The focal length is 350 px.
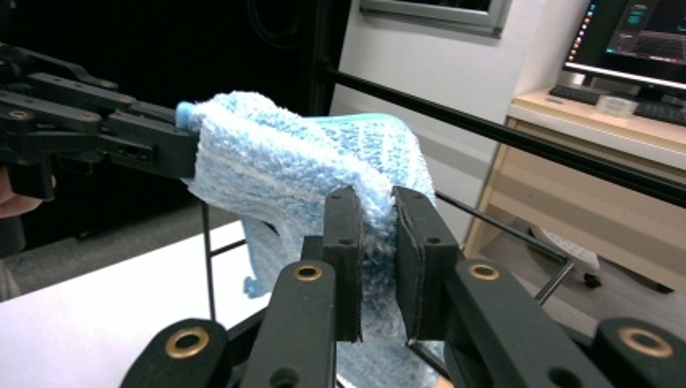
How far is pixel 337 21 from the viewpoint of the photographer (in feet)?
4.40

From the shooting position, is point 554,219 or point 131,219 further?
point 131,219

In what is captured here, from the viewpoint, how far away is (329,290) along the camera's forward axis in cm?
6.3

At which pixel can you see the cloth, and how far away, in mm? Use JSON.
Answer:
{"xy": [283, 177], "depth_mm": 134}

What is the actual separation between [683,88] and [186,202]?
1.99 m

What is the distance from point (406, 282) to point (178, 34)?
136.0cm

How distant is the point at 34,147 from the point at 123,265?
16.38 inches

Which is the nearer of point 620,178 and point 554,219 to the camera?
point 620,178

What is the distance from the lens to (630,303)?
1.43m

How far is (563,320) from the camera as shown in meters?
1.31

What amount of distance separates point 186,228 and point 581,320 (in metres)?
1.65

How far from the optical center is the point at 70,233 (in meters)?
1.33

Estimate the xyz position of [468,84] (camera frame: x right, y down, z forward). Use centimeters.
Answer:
(45.8, -39.6, 127.3)

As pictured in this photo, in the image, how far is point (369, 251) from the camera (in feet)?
0.33

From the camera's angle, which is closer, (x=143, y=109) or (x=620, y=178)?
(x=143, y=109)

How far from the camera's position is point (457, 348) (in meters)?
0.07

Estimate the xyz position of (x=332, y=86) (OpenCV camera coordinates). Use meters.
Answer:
(-0.041, -0.445, 1.459)

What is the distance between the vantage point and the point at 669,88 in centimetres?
120.9
